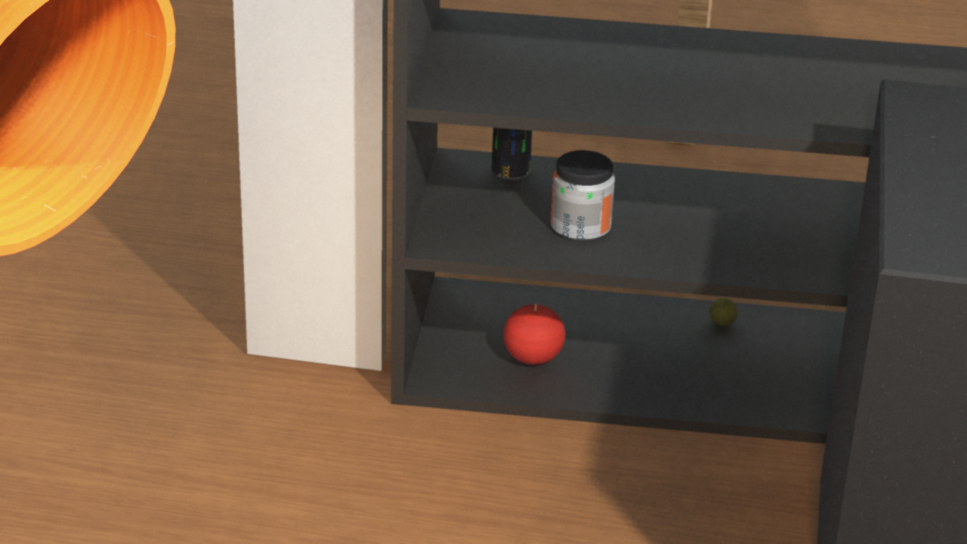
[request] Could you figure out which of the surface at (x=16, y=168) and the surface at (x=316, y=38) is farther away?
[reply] surface at (x=316, y=38)
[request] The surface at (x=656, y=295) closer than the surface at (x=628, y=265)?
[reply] No.
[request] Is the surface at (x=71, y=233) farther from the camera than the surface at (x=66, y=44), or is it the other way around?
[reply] surface at (x=71, y=233)
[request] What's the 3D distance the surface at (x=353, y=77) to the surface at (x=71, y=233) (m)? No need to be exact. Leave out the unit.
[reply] 0.7
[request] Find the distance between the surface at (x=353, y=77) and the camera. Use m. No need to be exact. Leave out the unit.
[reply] 2.4
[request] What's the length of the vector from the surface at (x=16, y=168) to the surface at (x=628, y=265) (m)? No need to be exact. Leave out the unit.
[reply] 2.0
